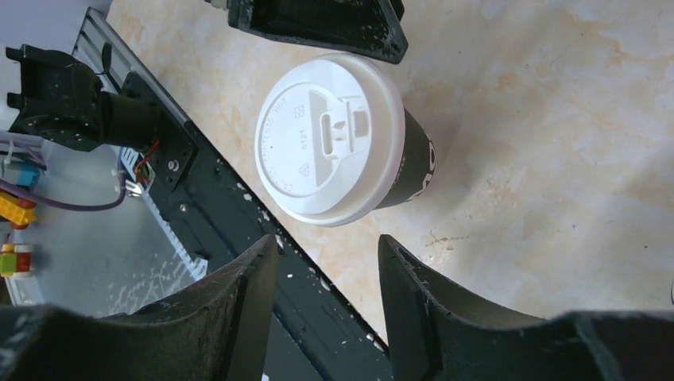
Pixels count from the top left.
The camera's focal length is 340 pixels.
What distance separates the spot at pixel [28, 32] from the camera?
Options: 55.4 centimetres | 33.5 centimetres | 91.8 centimetres | 152.1 centimetres
Answer:
55.4 centimetres
What is the depth value of the spot at pixel [350, 130]?
Options: 25.5 centimetres | 16.0 centimetres
Answer:
16.0 centimetres
When you look at this photo, can you tell me which of the two, the spot at pixel [169, 271] or the spot at pixel [284, 255], is positioned farther away from the camera that took it?
Options: the spot at pixel [284, 255] | the spot at pixel [169, 271]
Answer:
the spot at pixel [169, 271]
Nearer to camera: the spot at pixel [610, 241], or the spot at pixel [36, 182]?
Options: the spot at pixel [610, 241] | the spot at pixel [36, 182]
Answer:
the spot at pixel [610, 241]
From where this photo was taken, how far away is the spot at pixel [307, 320]?
Options: 31.4 centimetres | 52.2 centimetres
Answer:
31.4 centimetres
